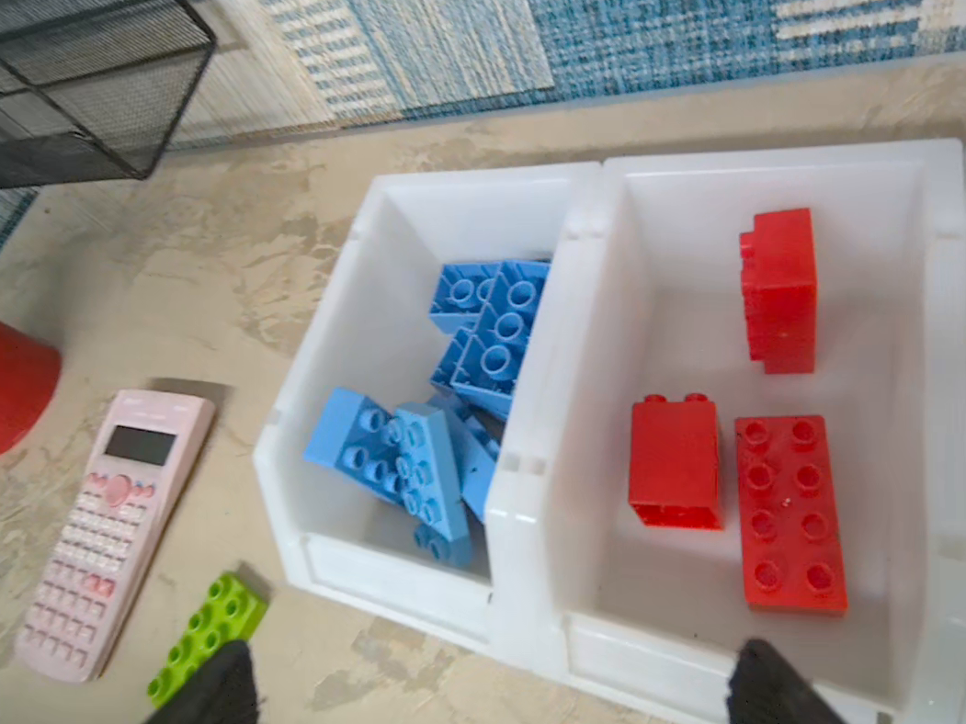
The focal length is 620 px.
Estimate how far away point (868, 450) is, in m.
0.238
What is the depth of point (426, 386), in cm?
34.0
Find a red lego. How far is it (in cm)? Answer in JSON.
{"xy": [777, 251], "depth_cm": 22.1}
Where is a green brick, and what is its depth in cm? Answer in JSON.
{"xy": [232, 610], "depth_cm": 30.8}
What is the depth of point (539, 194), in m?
0.272
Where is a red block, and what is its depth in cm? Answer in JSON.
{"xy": [795, 576], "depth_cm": 21.1}
